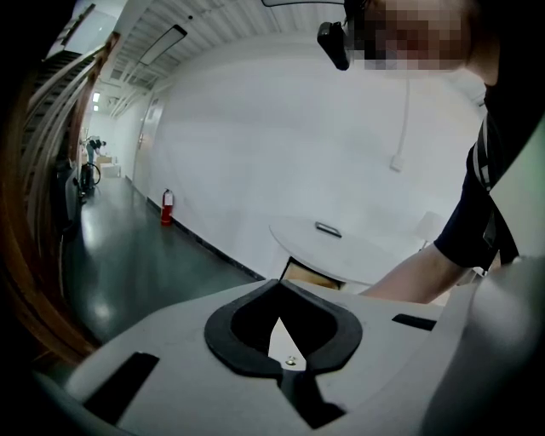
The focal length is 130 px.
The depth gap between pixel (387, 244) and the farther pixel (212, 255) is 54.0 cm.
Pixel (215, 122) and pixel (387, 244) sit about 179.6 cm from each other.
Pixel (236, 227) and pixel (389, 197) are 121.7 cm apart.
